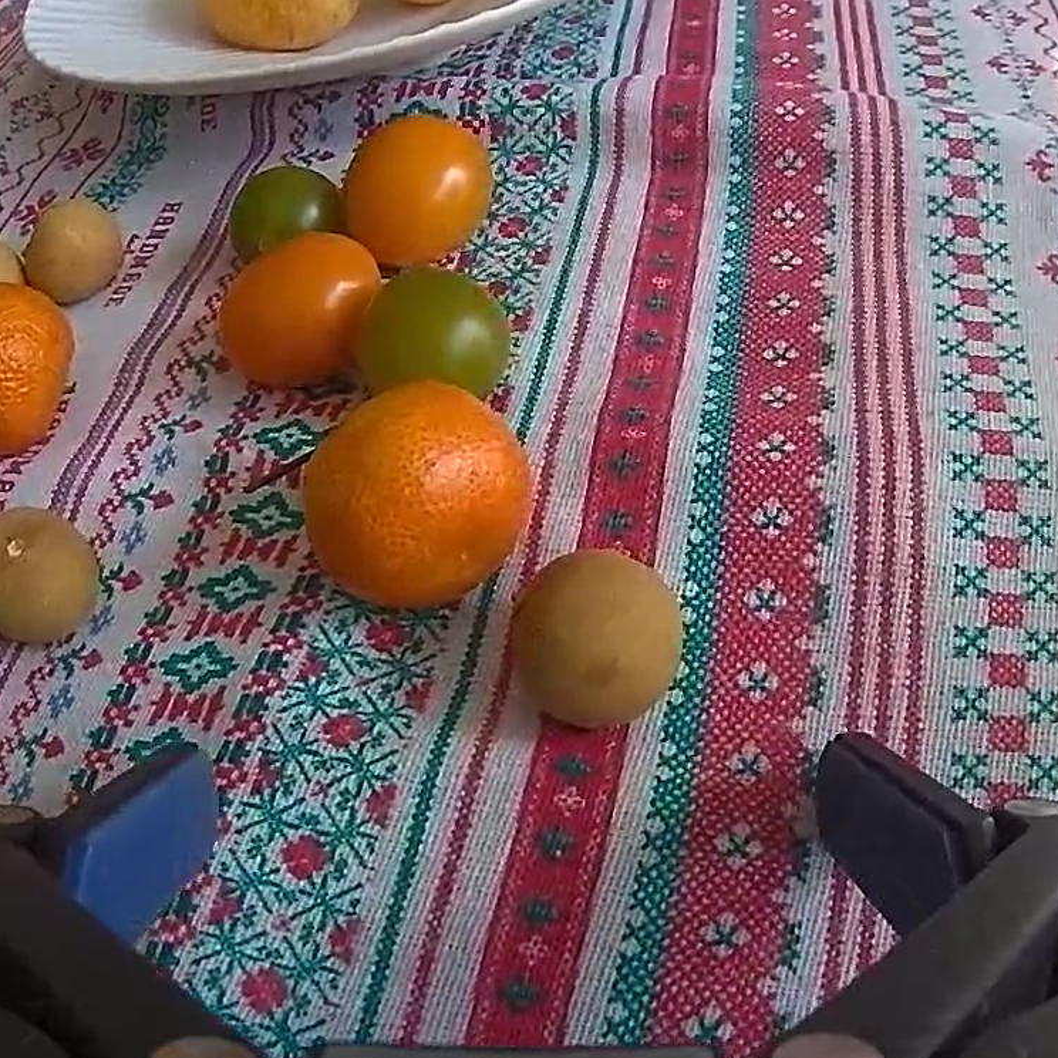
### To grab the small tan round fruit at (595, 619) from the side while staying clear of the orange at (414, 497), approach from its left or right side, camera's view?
Right.

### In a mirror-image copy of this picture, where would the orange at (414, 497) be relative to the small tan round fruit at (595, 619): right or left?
Right.

